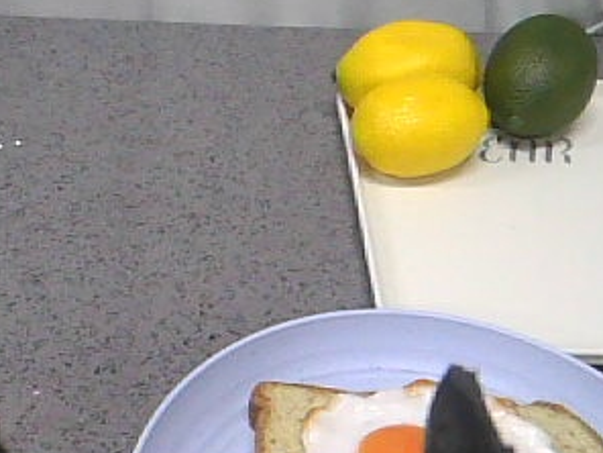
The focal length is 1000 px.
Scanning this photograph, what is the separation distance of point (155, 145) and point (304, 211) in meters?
0.11

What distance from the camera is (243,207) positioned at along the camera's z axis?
56.0cm

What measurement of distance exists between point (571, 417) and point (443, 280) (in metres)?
0.12

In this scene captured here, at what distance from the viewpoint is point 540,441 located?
38.9 cm

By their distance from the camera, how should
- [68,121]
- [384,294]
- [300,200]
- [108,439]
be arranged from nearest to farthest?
[108,439] → [384,294] → [300,200] → [68,121]

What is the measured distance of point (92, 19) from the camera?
73.9cm

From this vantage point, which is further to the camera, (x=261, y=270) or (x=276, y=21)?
(x=276, y=21)

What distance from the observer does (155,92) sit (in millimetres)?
659

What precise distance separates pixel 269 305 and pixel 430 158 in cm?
13.9

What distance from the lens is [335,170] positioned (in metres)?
0.60

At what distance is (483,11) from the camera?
0.77 m

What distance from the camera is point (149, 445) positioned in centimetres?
37.4

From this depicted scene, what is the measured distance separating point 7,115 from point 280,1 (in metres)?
0.23

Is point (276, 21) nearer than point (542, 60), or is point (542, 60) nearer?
point (542, 60)

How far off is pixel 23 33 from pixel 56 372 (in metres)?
0.35

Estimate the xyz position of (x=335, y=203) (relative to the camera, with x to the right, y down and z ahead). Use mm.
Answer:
(19, -13, 570)

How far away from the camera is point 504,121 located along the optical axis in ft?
2.04

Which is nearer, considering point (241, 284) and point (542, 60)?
point (241, 284)

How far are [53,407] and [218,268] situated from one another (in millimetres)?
123

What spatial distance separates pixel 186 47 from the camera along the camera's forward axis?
2.343 ft

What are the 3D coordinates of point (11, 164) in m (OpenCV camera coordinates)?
(-0.170, -0.036, 0.577)

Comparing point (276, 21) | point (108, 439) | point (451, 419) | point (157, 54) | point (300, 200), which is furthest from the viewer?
point (276, 21)

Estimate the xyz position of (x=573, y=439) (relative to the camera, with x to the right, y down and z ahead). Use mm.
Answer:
(107, 84, 400)
